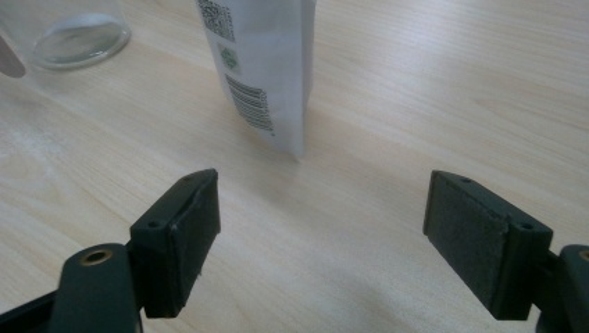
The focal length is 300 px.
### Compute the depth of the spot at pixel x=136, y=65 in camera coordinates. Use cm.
The depth is 23.1 cm.

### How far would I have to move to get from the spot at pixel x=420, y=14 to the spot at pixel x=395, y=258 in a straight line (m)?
My estimate is 0.223 m.

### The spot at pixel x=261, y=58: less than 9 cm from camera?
no

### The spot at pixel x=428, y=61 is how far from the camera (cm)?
Close to 22.0 cm.

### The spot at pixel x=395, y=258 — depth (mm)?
It's about 135 mm away.

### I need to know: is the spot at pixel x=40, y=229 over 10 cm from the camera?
yes

